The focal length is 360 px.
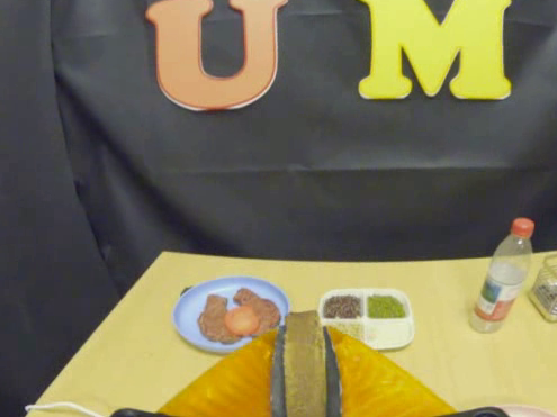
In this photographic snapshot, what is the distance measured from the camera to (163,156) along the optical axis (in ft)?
2.654

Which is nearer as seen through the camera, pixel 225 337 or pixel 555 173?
pixel 225 337

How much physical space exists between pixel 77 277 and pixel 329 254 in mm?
651

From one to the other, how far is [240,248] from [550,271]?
2.280 ft

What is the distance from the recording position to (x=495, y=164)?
0.732 metres

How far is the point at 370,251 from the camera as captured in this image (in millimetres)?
864

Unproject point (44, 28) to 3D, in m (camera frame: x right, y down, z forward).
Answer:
(-0.559, -0.443, 0.597)

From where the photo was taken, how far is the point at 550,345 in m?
0.426

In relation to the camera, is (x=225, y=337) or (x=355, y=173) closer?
(x=225, y=337)

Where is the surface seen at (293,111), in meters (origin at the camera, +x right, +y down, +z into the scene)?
(0.029, -0.237, 0.753)

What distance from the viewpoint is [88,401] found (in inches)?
15.68

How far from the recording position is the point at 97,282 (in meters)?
0.883

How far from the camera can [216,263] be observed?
0.769 metres

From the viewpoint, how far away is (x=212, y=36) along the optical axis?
2.298 ft

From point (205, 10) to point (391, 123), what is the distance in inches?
19.92

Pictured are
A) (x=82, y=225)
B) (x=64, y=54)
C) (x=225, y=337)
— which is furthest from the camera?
(x=82, y=225)

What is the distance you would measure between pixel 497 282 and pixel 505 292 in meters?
0.025

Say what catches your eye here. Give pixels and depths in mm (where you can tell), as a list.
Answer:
- white compartment tray (397, 335): 518 mm
- blue plate (194, 304): 621 mm
- white cable (64, 405)
- red cap (522, 228): 422 mm
